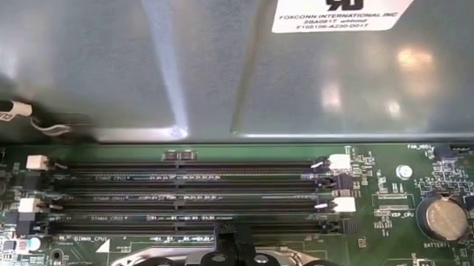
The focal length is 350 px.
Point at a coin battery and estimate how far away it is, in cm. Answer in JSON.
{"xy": [442, 216], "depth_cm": 16.7}
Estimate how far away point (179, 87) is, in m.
0.122
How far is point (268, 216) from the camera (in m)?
0.172
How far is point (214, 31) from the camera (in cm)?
8.7
